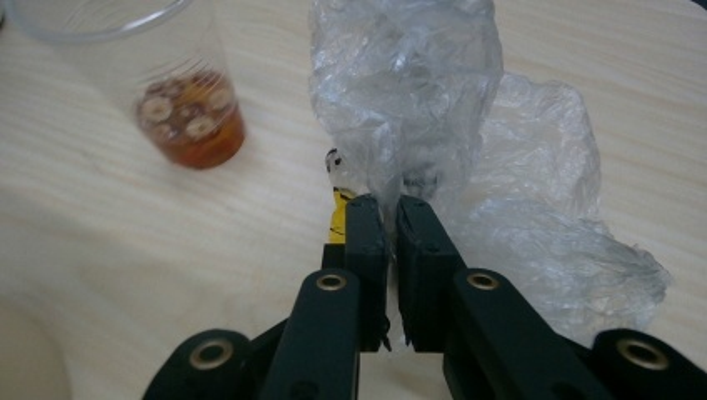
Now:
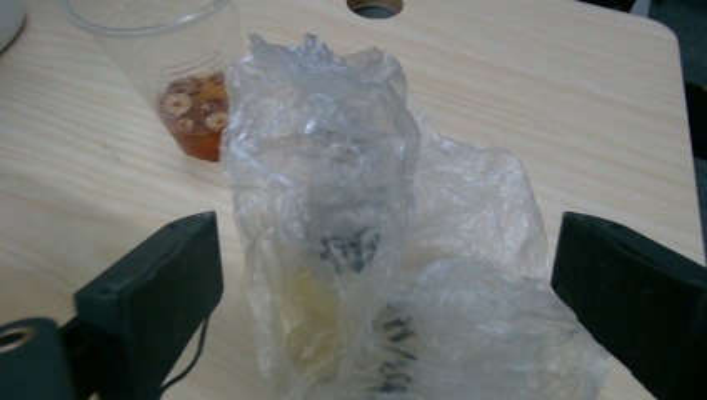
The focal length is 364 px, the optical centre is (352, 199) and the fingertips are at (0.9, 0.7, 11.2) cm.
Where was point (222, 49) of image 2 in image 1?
[201, 46]
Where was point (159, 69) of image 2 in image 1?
[134, 73]
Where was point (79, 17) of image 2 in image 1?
[33, 25]
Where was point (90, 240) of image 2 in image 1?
[66, 259]
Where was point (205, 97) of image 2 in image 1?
[186, 101]
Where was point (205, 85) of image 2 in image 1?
[188, 88]
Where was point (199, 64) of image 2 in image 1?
[178, 64]
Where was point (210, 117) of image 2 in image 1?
[192, 124]
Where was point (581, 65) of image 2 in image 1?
[603, 54]
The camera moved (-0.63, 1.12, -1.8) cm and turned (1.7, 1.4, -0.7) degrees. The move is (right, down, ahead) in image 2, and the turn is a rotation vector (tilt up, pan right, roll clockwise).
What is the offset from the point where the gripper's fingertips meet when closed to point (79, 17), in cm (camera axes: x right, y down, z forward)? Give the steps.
Same point in image 1: (33, 25)
Lens distortion: small
With the camera's turn undone = (33, 25) rotated by (-1.7, -1.4, 0.7) degrees = (24, 31)
Shift in x = 24 - 79 = -55 px
Pixels from centre = 24 - 352 = -328 px
Depth = (focal length * move right - pixels from centre * move ahead) / shift = (364 * (-0.63) - (-328) * (-1.8)) / (-55) = (-229.32 - 590.4) / (-55) = -819.72 / (-55) = 14.9 cm
Right of the camera: about -11.3 cm
Down from the camera: about -7.6 cm
Offset = (right, down, depth) - fingertips = (-11.3, -7.6, 14.9) - (0.9, 0.7, 11.2) = (-12.2, -8.3, 3.7) cm
Would the fingertips close on that exact spot? no
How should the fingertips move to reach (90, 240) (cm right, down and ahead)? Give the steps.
Same point in image 1: (66, 259)
Lens distortion: small
With the camera's turn undone = (66, 259) rotated by (-1.7, -1.4, 0.7) degrees = (49, 268)
Shift in x = 49 - 90 = -41 px
Pixels from centre = 49 - 352 = -303 px
Depth = (focal length * move right - pixels from centre * move ahead) / shift = (364 * (-0.63) - (-303) * (-1.8)) / (-41) = (-229.32 - 545.4) / (-41) = -774.72 / (-41) = 18.9 cm
Right of the camera: about -13.8 cm
Down from the camera: about 2.2 cm
Offset = (right, down, depth) - fingertips = (-13.8, 2.2, 18.9) - (0.9, 0.7, 11.2) = (-14.7, 1.5, 7.7) cm
Would the fingertips close on that exact spot? no
